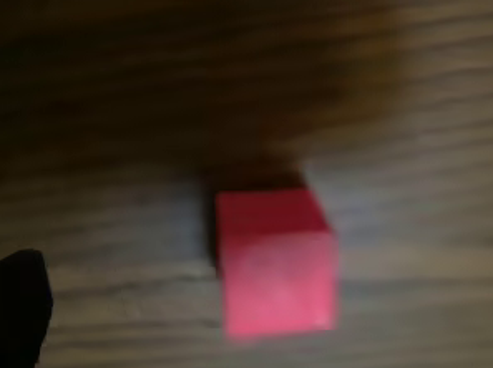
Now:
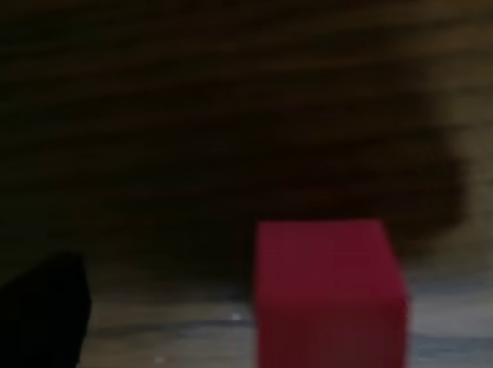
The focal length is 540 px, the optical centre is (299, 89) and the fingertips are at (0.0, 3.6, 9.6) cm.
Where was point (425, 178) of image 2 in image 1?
[340, 157]
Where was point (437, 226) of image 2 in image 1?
[352, 193]
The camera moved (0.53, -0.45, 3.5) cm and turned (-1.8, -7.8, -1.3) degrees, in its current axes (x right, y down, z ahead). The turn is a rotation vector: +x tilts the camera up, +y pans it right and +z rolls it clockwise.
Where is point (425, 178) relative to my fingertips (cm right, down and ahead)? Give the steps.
Same point in image 1: (340, 157)
Lens distortion: small
Without the rotation = (340, 157) rotated by (1.8, 7.8, 1.3) degrees = (413, 143)
Parallax in y = 143 - 178 = -35 px
Pixels from centre = 143 - 89 = 54 px
Depth = (focal length * move down - pixels from centre * move ahead) / parallax = (540 * (-0.45) - 54 * 3.5) / (-35) = (-243 - 189) / (-35) = -432 / (-35) = 12.3 cm
Right of the camera = (x - centre x) * depth / focal length = (425 - 299) * 12.3 / 540 = 2.9 cm
Down from the camera = (y - centre y) * depth / focal length = (178 - 89) * 12.3 / 540 = 2.0 cm
From the fingertips = (right, down, depth) - fingertips = (2.9, 2.0, 12.3) - (0.0, 3.6, 9.6) = (2.9, -1.6, 2.7) cm
Between the fingers? no
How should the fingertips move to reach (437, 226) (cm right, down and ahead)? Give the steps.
Same point in image 1: (352, 193)
Lens distortion: small
Without the rotation = (352, 193) rotated by (1.8, 7.8, 1.3) degrees = (425, 180)
Parallax in y = 180 - 226 = -46 px
Pixels from centre = 180 - 89 = 91 px
Depth = (focal length * move down - pixels from centre * move ahead) / parallax = (540 * (-0.45) - 91 * 3.5) / (-46) = (-243 - 318.5) / (-46) = -561.5 / (-46) = 12.2 cm
Right of the camera = (x - centre x) * depth / focal length = (437 - 299) * 12.2 / 540 = 3.1 cm
Down from the camera = (y - centre y) * depth / focal length = (226 - 89) * 12.2 / 540 = 3.1 cm
From the fingertips = (right, down, depth) - fingertips = (3.1, 3.1, 12.2) - (0.0, 3.6, 9.6) = (3.1, -0.5, 2.6) cm
Between the fingers? no
